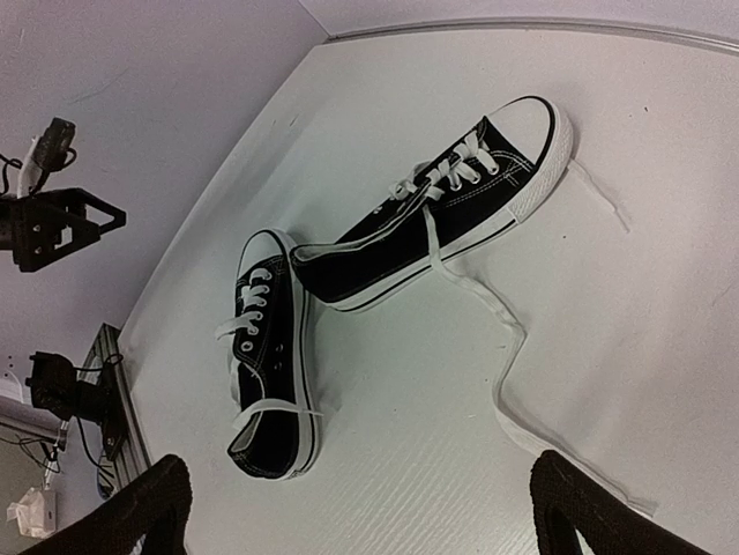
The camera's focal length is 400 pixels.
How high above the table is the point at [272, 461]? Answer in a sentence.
Its height is 0.040 m.
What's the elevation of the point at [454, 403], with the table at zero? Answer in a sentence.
It's 0.000 m up.
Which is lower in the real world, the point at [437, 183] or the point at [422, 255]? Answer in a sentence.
It's the point at [422, 255].
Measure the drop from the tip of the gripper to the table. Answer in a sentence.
The drop is 0.163 m.
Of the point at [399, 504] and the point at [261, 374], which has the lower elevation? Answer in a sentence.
The point at [399, 504] is lower.
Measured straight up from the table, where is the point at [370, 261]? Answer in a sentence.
Its height is 0.034 m.
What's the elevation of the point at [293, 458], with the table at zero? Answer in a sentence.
It's 0.024 m up.
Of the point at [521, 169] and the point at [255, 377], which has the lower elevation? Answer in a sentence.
It's the point at [521, 169].
